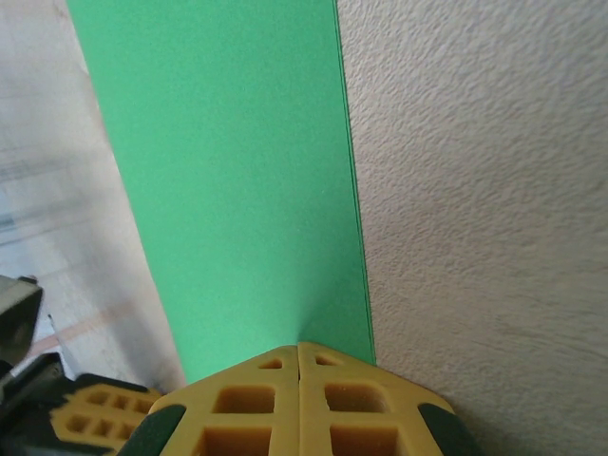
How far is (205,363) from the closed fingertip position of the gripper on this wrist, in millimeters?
67

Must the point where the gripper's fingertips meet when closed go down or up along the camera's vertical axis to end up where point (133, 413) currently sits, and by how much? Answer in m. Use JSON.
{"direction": "down", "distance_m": 0.061}

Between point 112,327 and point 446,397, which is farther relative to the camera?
point 112,327

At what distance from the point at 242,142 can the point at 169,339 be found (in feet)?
0.402

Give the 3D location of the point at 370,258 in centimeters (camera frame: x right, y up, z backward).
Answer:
(1.2, -0.6, -6.7)

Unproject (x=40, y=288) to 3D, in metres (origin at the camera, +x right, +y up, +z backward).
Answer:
(-0.130, -0.031, -0.184)

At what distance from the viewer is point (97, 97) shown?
133 mm

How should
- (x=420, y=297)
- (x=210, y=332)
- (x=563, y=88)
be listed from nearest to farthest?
(x=563, y=88) < (x=420, y=297) < (x=210, y=332)

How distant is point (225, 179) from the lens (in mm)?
91

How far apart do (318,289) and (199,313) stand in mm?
68

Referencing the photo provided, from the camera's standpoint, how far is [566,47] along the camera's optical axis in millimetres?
38

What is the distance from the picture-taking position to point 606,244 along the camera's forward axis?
0.041 m

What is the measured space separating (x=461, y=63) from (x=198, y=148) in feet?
0.224

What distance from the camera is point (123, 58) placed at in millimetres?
109

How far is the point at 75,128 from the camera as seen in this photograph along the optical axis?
16.8 centimetres

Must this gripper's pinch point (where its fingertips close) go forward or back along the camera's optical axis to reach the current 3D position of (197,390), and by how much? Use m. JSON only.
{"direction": "back", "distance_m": 0.026}

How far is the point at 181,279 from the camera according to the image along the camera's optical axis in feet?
0.439

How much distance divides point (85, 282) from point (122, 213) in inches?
6.15

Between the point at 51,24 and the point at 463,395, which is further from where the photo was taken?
the point at 51,24

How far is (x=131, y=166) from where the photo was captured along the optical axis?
133 millimetres

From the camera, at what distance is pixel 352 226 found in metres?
0.067

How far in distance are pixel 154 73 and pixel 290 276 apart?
2.57 inches

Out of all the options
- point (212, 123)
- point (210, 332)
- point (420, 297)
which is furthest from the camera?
point (210, 332)

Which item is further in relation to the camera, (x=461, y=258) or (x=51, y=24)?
(x=51, y=24)

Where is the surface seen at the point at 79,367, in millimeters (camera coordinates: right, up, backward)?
(-328, -209, -547)

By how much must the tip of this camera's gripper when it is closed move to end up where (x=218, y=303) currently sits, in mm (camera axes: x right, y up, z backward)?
(-27, 9, -25)

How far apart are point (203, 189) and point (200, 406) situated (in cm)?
5.6
